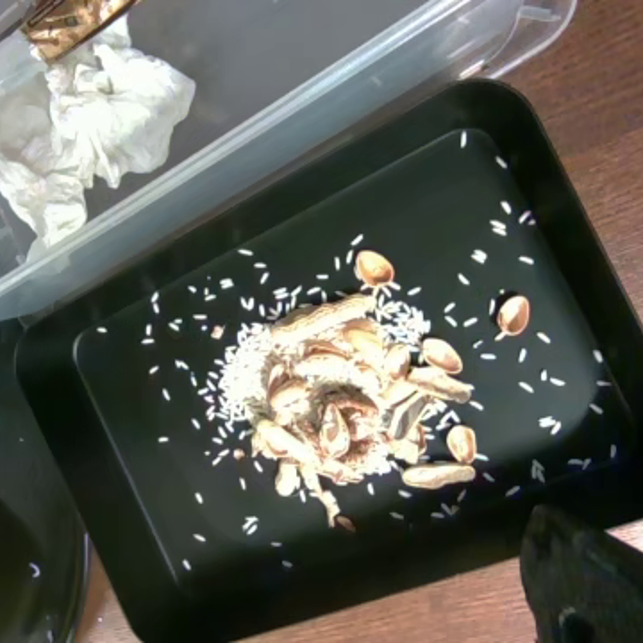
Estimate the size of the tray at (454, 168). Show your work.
Physical size ≈ 27.8 cm
Opposite edges: (89, 533), (612, 272)
Size in the image = √((612 - 89)² + (533 - 272)²) = 585 px
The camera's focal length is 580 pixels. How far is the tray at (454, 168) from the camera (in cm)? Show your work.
Depth = focal length × physical size / size in the image = 580 × 27.8 / 585 = 27.6 cm
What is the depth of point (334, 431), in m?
0.28
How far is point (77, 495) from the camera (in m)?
0.31
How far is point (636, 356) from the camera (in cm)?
23.6
